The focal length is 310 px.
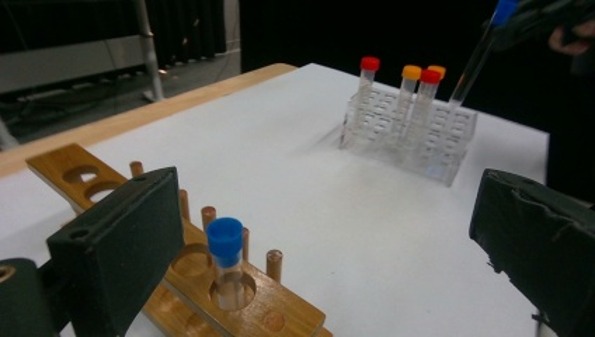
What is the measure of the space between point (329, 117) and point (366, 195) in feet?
0.656

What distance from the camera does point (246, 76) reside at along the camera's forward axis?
69.2 centimetres

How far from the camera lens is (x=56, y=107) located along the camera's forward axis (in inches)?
68.32

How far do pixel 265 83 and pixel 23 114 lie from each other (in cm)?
174.7

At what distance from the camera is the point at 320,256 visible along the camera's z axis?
0.282 meters

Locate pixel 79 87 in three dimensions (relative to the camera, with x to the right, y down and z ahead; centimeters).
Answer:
(-141.1, -52.6, 195.5)

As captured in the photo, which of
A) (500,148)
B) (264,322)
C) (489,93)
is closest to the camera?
(264,322)

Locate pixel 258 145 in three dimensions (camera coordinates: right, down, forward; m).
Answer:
(-0.054, -0.033, 0.428)

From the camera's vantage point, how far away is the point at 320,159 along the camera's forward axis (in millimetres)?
412

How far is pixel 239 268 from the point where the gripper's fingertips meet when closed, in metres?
0.066

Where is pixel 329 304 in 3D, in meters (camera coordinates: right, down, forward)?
(0.025, 0.108, 0.244)

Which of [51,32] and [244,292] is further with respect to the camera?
[51,32]

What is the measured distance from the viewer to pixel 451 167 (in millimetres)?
372

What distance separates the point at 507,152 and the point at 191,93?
56.1cm

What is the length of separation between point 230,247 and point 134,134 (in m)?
0.361

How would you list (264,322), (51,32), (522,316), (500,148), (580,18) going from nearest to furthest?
(264,322)
(522,316)
(580,18)
(500,148)
(51,32)

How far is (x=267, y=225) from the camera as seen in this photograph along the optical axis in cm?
30.7

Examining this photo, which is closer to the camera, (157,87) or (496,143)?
(496,143)

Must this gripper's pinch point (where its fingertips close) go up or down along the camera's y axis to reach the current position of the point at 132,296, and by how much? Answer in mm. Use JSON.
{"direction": "down", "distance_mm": 21}

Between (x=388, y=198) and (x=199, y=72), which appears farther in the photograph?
(x=199, y=72)

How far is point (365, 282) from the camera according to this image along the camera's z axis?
263 millimetres

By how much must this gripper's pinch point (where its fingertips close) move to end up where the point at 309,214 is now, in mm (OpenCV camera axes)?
(3, 40, 211)

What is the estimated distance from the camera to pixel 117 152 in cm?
38.7

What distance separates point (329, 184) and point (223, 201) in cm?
12.5

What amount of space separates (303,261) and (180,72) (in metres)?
2.350

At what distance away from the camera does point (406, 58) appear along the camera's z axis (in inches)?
43.06

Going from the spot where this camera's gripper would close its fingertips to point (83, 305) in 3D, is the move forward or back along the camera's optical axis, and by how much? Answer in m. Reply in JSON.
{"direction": "back", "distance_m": 0.055}
